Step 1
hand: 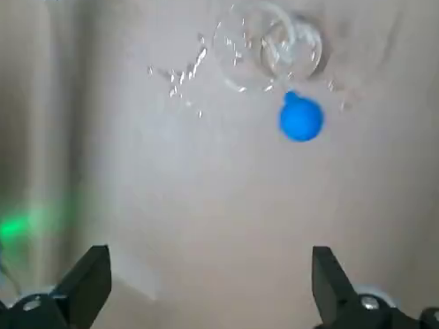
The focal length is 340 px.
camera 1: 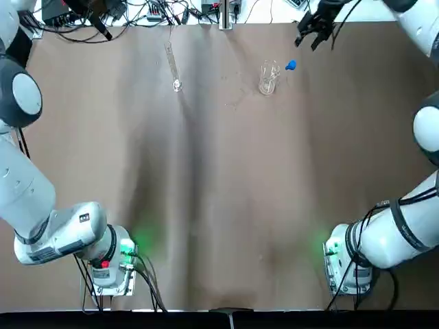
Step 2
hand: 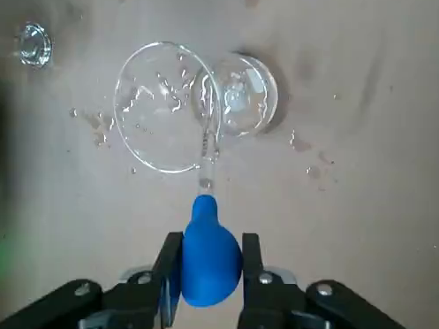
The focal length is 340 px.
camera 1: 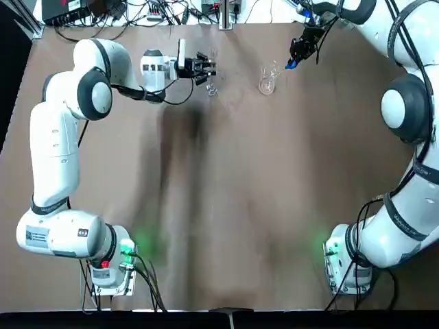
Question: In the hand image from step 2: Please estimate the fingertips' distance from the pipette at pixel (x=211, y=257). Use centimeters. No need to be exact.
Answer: It measures 2 cm.

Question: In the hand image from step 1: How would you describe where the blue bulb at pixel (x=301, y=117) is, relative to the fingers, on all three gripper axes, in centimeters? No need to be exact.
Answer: Head 6 cm to the right, 5 cm up and 10 cm forward.

